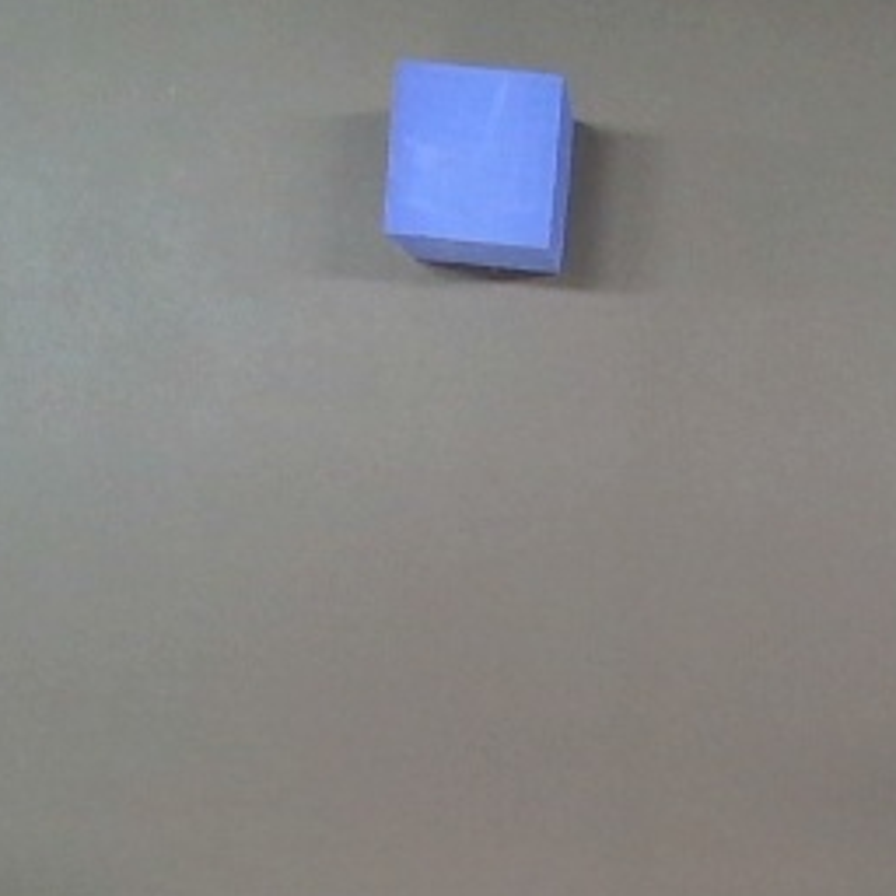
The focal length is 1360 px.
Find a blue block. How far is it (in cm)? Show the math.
Position in the image: (477, 134)
Endpoints: (391, 159), (568, 174)
Size in the image = √((568 − 391)² + (174 − 159)²) = 178 px
Actual size ≈ 6.2 cm
Depth = focal length × actual size / size in the image = 1360 × 6.2 / 178 = 47.4 cm
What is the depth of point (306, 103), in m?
0.526
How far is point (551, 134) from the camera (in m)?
0.472
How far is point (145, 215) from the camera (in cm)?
53.3
